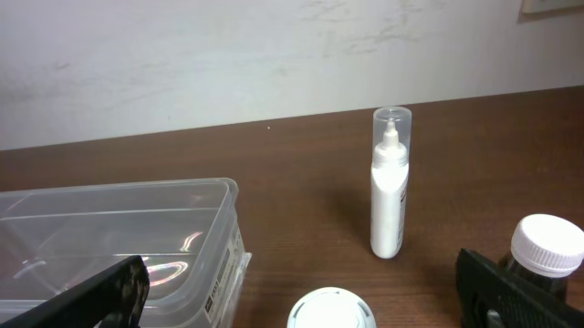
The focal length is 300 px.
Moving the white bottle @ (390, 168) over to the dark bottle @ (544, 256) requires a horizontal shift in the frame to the right.
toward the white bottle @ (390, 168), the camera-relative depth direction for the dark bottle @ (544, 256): farther
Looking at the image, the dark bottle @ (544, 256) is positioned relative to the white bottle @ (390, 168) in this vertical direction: down.
